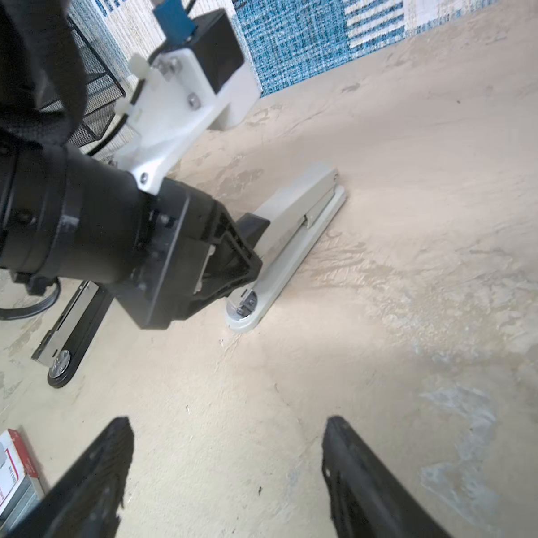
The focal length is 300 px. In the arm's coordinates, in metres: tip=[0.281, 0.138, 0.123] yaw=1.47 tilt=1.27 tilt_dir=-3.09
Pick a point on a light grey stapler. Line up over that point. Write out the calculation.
Light grey stapler: pixel (300, 223)
Where the gripper would land: (317, 495)
Error right in the image ≈ 0.031 m (measured in the arm's xy plane; from this camera angle, the point appears left of the landing spot)
Error up in the image ≈ 0.164 m
Image right, in the arm's axes = (cos(yaw), sin(yaw)) = (cos(1.47), sin(1.47)) = (0.101, 0.995)
Image up, in the arm's axes = (-sin(yaw), cos(yaw)) = (-0.995, 0.101)
Move = error right × image right + error up × image up = 0.031 × (0.101, 0.995) + 0.164 × (-0.995, 0.101) = (-0.160, 0.047) m
New position = tip + move = (0.281, 0.138) + (-0.160, 0.047) = (0.121, 0.185) m
Distance to move = √((-0.160)² + 0.047²) = 0.167 m
Already lined up (within 0.02 m)? 0.167 ≥ 0.02, so no
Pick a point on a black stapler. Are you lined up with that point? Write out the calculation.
Black stapler: pixel (72, 326)
Where the gripper would land: (317, 495)
Error right in the image ≈ -0.230 m
Error up in the image ≈ 0.157 m
Image right, in the arm's axes = (cos(yaw), sin(yaw)) = (cos(1.47), sin(1.47)) = (0.101, 0.995)
Image up, in the arm's axes = (-sin(yaw), cos(yaw)) = (-0.995, 0.101)
Move = error right × image right + error up × image up = -0.230 × (0.101, 0.995) + 0.157 × (-0.995, 0.101) = (-0.179, -0.213) m
New position = tip + move = (0.281, 0.138) + (-0.179, -0.213) = (0.102, -0.075) m
Distance to move = √((-0.179)² + (-0.213)²) = 0.278 m
Lined up (within 0.02 m)? 0.278 ≥ 0.02, so no
